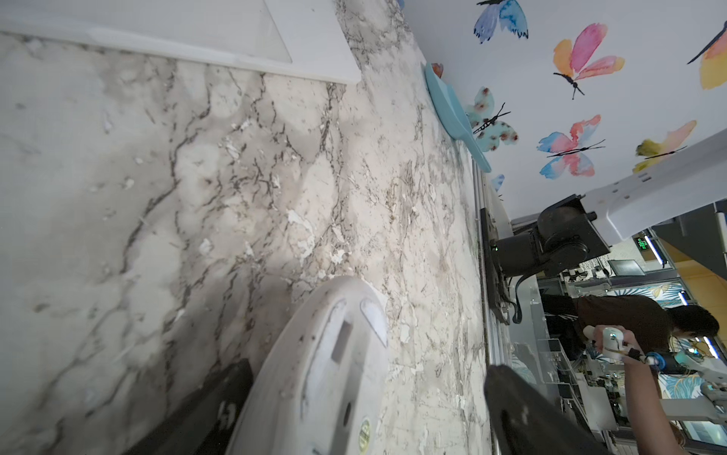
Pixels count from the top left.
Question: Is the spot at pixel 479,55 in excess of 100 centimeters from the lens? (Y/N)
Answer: N

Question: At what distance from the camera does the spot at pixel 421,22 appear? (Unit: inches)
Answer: The distance from the camera to the spot at pixel 421,22 is 19.9 inches.

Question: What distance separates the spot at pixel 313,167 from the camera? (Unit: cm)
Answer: From the lens, the spot at pixel 313,167 is about 16.3 centimeters away.

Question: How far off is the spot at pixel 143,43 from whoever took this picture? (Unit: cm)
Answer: The spot at pixel 143,43 is at a depth of 10.0 centimeters.

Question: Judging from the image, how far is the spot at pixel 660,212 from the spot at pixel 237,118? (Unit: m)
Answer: Measured in 3D, the distance from the spot at pixel 660,212 to the spot at pixel 237,118 is 0.449 meters.

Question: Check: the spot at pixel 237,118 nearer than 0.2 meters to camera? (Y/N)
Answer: Y

